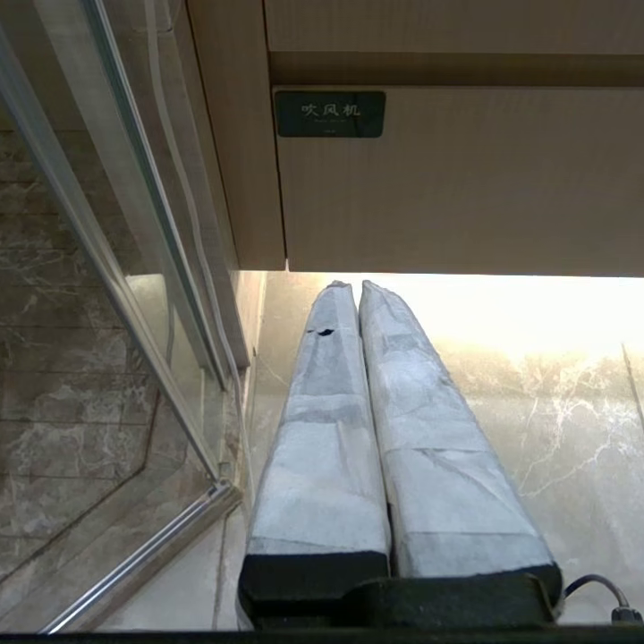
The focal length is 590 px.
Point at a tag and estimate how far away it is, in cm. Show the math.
Pixel: (330, 114)
Endpoints: (273, 113), (383, 114)
Size in the image = sqrt((383 - 273)^2 + (114 - 113)^2) = 110 px
True size ≈ 9.6 cm
Distance = focal length * true size / size in the image = 590 * 9.6 / 110 = 51.5 cm
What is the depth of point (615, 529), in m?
0.743
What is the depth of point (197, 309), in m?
0.606
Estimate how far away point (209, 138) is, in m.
0.525
